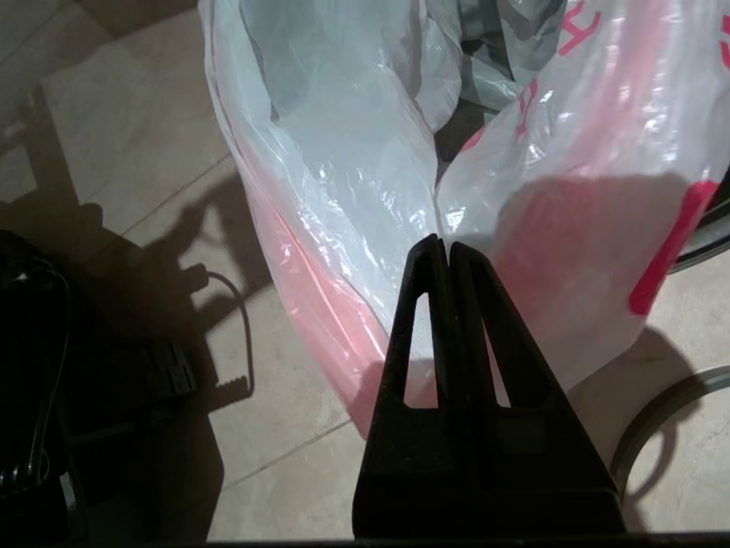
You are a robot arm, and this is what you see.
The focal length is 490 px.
Which sits closer to the camera, the spot at pixel (26, 208) or the spot at pixel (257, 485), in this frame? Answer: spot at pixel (257, 485)
Estimate depth: the spot at pixel (195, 323). In cm, please. Answer: 54.8
Roughly how much farther back than the spot at pixel (624, 462) is the spot at pixel (106, 299)? In cm, please. Answer: 21.5
Quick sanity check: the spot at pixel (263, 389) more than 40 cm out from the camera? Reply YES or NO. Answer: YES.
Give me the range from the camera to the spot at pixel (179, 393). In cm, please. Answer: 46.9
